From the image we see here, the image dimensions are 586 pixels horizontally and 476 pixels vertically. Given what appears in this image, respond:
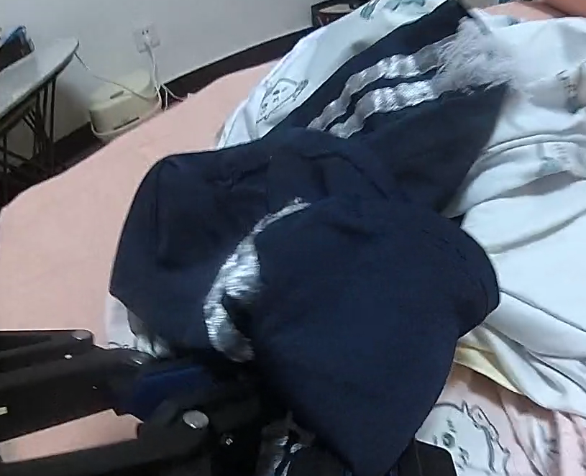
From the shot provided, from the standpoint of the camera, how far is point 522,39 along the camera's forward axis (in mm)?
173

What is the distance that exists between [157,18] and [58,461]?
1.724m

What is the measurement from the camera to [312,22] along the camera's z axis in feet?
5.759

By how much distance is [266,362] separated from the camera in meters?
0.107

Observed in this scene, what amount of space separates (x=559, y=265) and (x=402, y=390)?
0.091 m

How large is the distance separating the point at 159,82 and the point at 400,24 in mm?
1627

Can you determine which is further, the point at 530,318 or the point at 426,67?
the point at 426,67

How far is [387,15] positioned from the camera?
0.221 m

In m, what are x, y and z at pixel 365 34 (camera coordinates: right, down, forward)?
(0.036, -0.115, 0.229)

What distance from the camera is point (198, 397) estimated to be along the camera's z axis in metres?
0.118

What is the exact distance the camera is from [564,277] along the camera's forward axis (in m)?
0.140

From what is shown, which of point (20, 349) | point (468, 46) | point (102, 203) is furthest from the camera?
point (102, 203)

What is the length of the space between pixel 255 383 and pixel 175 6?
1.704 metres

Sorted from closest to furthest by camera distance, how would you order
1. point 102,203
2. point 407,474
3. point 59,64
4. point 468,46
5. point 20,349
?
1. point 407,474
2. point 20,349
3. point 468,46
4. point 102,203
5. point 59,64

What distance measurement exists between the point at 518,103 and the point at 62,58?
1.183 meters

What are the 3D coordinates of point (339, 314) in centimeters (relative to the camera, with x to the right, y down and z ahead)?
(1.1, 1.9, 10.8)

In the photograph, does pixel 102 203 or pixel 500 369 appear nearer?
pixel 500 369

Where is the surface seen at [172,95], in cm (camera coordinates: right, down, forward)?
(-49.2, -57.1, 168.0)

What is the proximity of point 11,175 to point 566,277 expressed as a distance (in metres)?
1.566

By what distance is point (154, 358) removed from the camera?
0.453 feet

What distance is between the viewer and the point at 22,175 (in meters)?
1.333

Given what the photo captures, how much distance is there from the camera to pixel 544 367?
13.1cm

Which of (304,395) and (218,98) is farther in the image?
(218,98)
